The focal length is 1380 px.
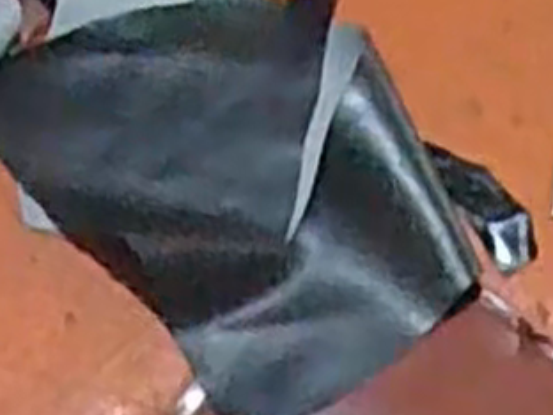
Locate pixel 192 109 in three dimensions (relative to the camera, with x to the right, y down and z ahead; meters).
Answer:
(-0.054, -0.063, 0.891)

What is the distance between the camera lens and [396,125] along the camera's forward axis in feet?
2.806

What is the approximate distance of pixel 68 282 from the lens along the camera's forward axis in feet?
2.644

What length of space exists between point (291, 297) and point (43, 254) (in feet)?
0.494

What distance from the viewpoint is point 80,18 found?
936 millimetres

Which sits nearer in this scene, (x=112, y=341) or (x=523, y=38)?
(x=112, y=341)

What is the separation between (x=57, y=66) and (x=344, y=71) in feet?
0.612

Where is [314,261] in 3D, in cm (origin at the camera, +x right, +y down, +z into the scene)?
(2.2, 3.2, 81.3)

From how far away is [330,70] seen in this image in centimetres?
89.6

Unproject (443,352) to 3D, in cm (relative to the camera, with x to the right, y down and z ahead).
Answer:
(9.5, 8.2, 78.3)

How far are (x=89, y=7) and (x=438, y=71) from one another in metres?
0.238

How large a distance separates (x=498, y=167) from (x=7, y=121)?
309mm

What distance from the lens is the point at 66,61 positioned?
2.971 feet

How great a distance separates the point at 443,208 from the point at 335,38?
0.475 ft

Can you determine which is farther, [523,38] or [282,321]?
[523,38]

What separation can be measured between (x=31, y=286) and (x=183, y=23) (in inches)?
9.02

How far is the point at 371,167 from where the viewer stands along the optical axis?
84.3 centimetres

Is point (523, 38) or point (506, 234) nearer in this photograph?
point (506, 234)

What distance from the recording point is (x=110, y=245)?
0.821m

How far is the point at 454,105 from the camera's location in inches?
34.69

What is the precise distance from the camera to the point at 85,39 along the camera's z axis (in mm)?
919
